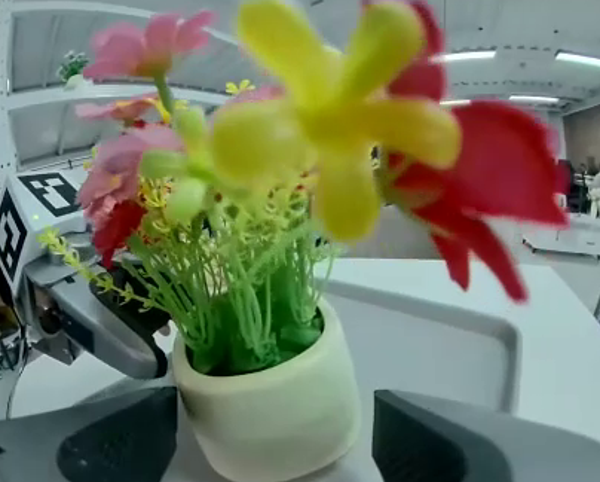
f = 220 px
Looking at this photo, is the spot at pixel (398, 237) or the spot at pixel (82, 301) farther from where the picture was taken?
The spot at pixel (398, 237) sits farther back.
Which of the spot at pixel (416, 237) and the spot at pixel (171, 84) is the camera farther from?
The spot at pixel (171, 84) is the more distant one.
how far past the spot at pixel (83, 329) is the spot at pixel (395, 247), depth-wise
The gap is 831 millimetres.
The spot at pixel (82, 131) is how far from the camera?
About 712 millimetres from the camera.
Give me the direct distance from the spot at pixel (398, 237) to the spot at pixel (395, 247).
Roughly 44 millimetres in a straight line.
